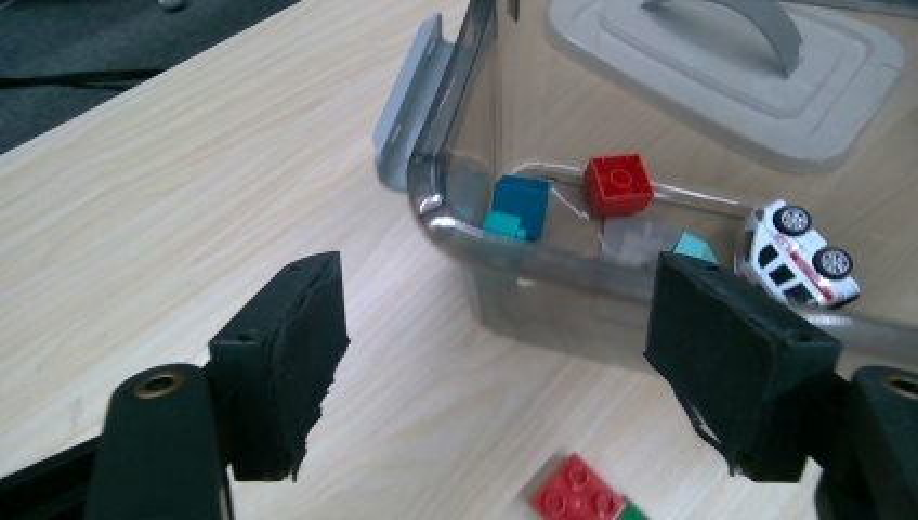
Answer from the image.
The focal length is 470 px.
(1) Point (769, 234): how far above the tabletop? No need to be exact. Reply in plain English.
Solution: Point (769, 234) is 4 cm above the tabletop.
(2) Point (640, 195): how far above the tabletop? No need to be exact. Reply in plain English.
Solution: Point (640, 195) is 3 cm above the tabletop.
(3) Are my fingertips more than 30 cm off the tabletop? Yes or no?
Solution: No.
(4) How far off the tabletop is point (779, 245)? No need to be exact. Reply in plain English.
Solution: Point (779, 245) is 4 cm above the tabletop.
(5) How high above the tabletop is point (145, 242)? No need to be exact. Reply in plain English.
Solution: Relative to the tabletop, the height of point (145, 242) is 0 cm.
